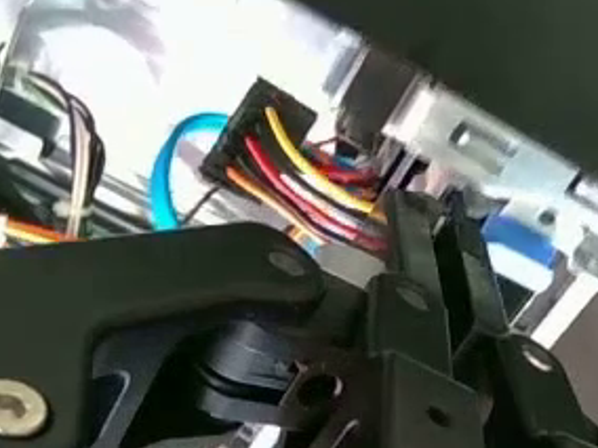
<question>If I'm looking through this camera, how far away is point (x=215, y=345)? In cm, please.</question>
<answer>Looks like 11.1 centimeters.</answer>
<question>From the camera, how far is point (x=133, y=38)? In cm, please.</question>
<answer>It's 32.4 centimeters away.</answer>
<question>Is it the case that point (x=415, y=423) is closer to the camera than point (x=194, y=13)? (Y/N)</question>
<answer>Y</answer>
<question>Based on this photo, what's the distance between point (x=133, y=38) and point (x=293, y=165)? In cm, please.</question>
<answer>Close to 16.9 centimeters.</answer>
